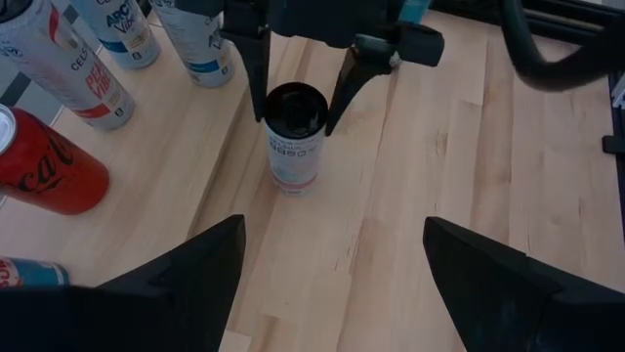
In a NumPy image array indexed as img[row, col] with row 0 at the top, is the row index of the red can seen at 53,176 larger than that of the blue can seen at 22,273? Answer: no
Scanning sideways across the image, starting from which edge, left or right, would the red can seen at 53,176 turn up sooner? Answer: left
